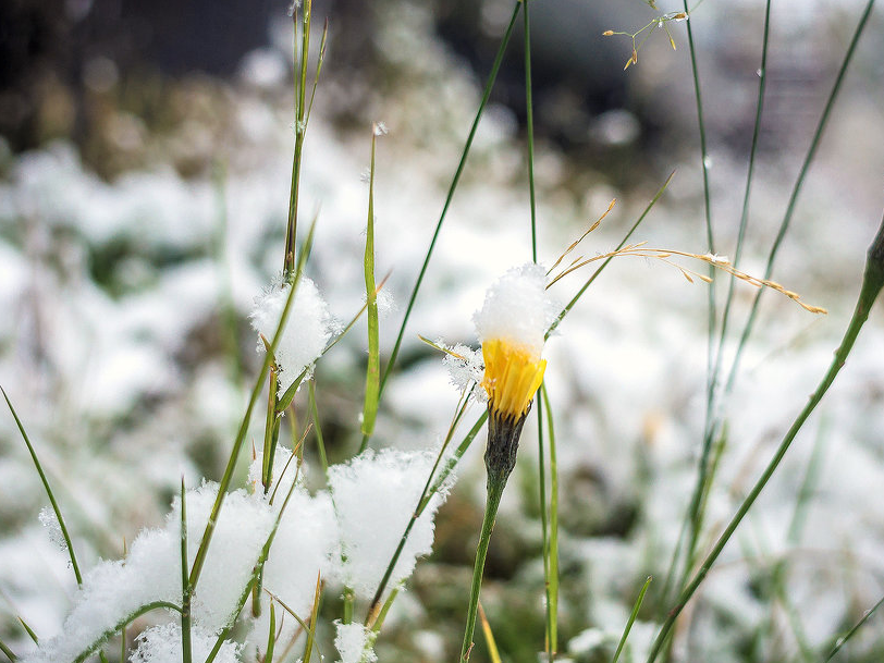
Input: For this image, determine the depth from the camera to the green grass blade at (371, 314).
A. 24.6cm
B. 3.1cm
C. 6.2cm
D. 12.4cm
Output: D
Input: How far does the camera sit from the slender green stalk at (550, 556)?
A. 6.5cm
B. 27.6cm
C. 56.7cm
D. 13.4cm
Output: D
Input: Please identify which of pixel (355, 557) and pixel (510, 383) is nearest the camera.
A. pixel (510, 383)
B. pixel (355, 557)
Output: A
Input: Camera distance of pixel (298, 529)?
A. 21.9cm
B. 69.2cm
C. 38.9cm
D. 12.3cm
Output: D
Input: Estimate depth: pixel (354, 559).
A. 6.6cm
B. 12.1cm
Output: B
